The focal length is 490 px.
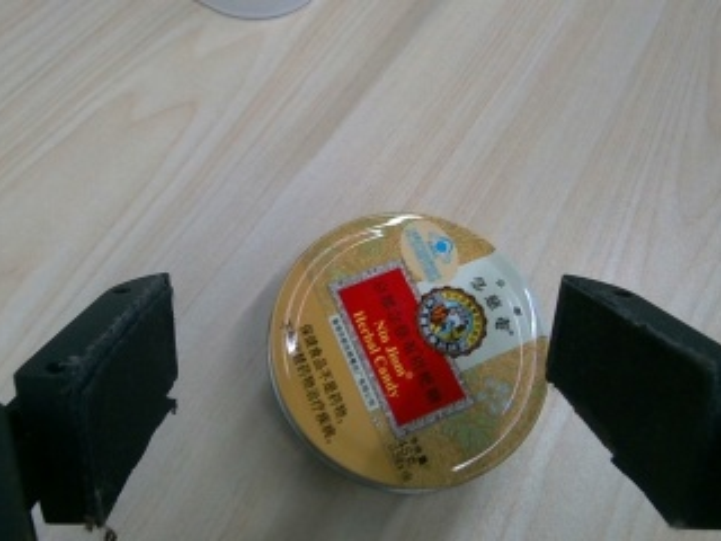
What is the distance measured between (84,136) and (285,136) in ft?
0.229

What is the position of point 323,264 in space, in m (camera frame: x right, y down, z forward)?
(-0.010, -0.001, 0.128)

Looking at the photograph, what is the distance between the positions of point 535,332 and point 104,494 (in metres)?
0.102

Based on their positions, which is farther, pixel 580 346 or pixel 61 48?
pixel 61 48

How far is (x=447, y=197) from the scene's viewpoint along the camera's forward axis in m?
0.169

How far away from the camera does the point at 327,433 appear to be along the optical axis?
11.2 cm

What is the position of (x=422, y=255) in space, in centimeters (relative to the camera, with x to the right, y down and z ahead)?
(1.6, -0.4, 13.2)

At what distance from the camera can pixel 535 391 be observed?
0.398 ft

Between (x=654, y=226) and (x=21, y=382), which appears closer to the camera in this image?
(x=21, y=382)

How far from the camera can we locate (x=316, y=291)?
12.5 centimetres

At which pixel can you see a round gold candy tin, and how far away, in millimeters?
[408, 348], 122 millimeters

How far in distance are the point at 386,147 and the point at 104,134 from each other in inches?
3.89

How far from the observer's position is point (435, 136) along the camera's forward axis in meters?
0.178

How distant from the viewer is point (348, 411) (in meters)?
0.115

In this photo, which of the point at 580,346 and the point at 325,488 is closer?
the point at 580,346

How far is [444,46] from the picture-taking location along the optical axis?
196 millimetres

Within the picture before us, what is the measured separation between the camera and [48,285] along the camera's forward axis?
141 millimetres

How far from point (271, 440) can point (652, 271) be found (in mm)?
132
